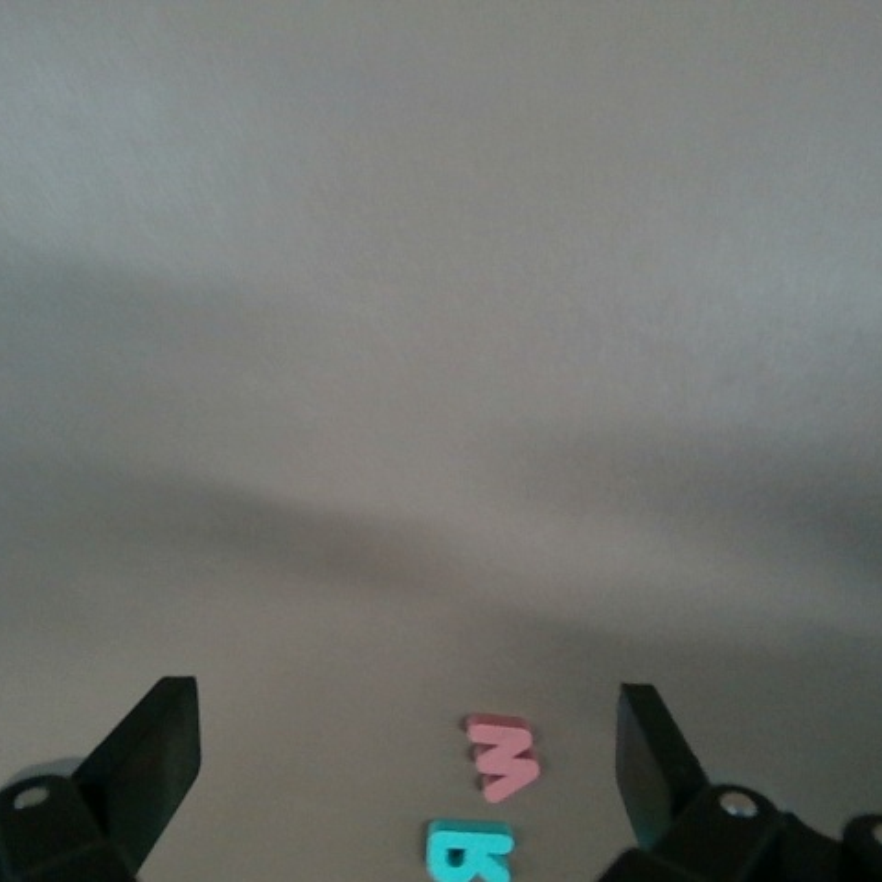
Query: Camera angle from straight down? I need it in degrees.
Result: 10
